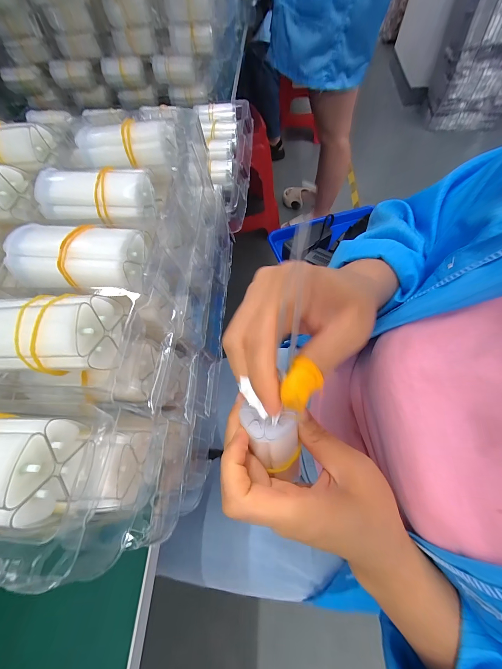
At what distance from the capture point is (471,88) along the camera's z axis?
5.337 feet

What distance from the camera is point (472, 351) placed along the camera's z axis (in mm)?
160

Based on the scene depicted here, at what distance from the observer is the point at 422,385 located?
0.177 meters

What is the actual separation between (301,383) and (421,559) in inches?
5.65

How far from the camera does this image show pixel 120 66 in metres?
0.427

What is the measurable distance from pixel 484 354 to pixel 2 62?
79.5 centimetres

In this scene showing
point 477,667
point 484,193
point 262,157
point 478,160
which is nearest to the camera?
point 477,667

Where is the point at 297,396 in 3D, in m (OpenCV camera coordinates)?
(0.023, 0.030, 0.127)

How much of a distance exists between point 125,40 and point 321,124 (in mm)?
660

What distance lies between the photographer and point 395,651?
195mm

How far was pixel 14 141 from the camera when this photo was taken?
0.190 metres

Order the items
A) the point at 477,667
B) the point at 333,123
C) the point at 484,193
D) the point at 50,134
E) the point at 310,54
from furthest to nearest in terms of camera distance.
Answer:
the point at 333,123 > the point at 310,54 > the point at 50,134 > the point at 484,193 > the point at 477,667

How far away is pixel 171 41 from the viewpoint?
1.349 ft

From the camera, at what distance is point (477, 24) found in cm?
148.1

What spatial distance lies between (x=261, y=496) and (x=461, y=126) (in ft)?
8.482

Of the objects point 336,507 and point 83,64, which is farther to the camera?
point 83,64

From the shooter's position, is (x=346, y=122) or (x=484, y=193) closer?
(x=484, y=193)

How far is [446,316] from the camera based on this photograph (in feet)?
0.567

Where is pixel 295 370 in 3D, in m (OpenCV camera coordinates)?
(0.023, 0.018, 0.132)

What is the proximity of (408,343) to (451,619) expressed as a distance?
0.164m

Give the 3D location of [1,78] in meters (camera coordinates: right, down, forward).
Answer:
(-0.441, -0.453, 0.462)

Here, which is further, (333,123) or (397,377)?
(333,123)

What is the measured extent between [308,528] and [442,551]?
0.087 m
